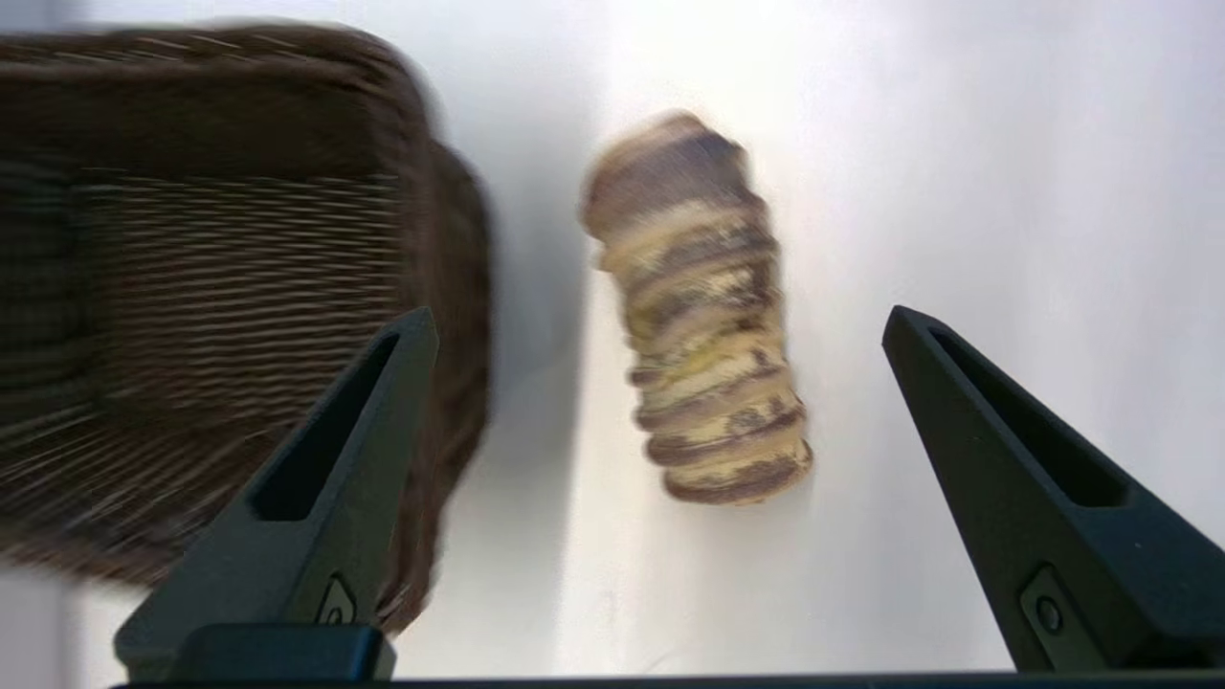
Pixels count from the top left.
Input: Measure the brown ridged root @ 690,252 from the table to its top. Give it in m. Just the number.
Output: 0.046
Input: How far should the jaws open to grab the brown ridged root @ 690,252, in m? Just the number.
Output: 0.059
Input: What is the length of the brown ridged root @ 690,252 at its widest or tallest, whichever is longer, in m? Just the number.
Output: 0.148
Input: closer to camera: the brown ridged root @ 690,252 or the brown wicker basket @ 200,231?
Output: brown ridged root
